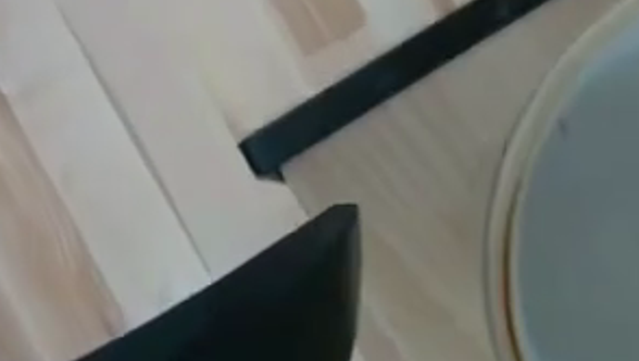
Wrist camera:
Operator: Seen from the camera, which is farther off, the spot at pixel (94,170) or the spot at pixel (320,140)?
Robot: The spot at pixel (94,170).
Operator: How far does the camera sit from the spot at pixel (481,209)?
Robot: 8.2 inches.
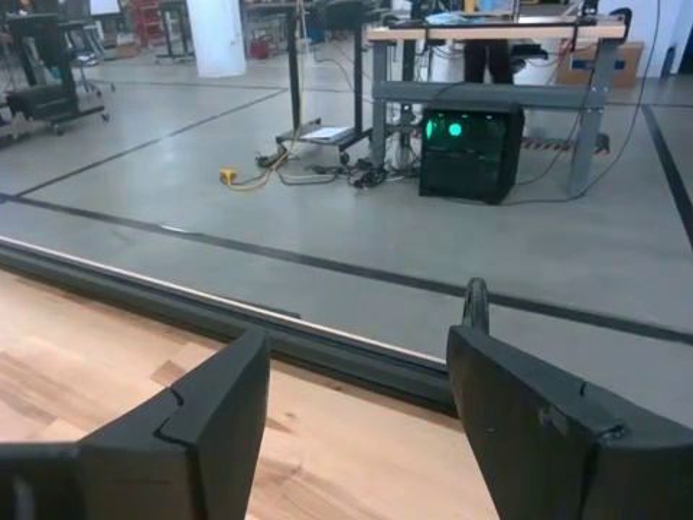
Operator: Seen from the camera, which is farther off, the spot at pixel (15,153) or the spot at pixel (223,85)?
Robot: The spot at pixel (223,85).
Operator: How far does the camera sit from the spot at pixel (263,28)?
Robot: 227.7 inches.
